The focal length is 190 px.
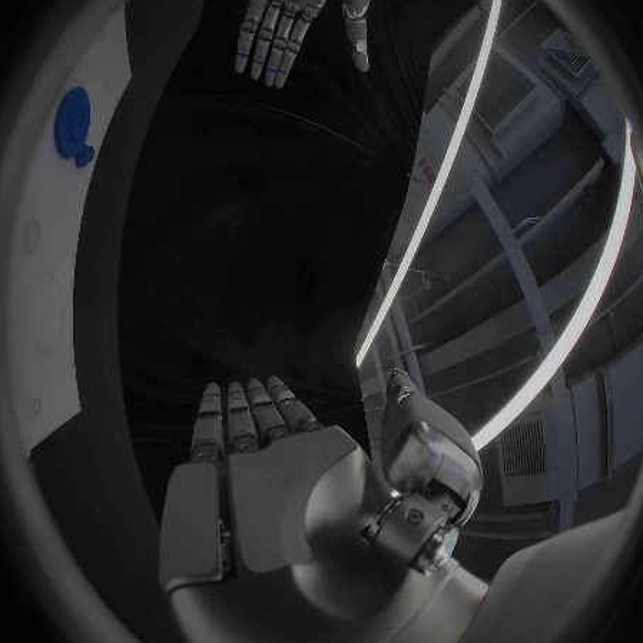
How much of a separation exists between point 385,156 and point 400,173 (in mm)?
148

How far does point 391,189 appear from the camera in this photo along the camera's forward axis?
0.918 meters

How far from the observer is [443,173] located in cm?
112.5

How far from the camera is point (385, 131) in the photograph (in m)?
0.782

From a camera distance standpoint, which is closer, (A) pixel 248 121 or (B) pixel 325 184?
(A) pixel 248 121

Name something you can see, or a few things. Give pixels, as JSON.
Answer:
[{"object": "board", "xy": [57, 259]}]

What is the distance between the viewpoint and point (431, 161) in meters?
1.763

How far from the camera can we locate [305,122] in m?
0.590

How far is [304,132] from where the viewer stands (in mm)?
602

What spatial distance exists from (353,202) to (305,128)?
335 mm

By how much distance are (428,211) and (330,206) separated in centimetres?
103.5

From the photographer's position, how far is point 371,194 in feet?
2.785

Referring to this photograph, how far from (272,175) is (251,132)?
0.147m

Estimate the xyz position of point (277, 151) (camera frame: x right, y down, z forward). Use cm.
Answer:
(-15.9, -48.4, 57.0)

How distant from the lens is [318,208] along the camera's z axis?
2.374 feet

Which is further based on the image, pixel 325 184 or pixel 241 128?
pixel 325 184

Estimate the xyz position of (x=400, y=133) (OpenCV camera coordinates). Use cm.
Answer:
(44.4, -85.0, 83.3)
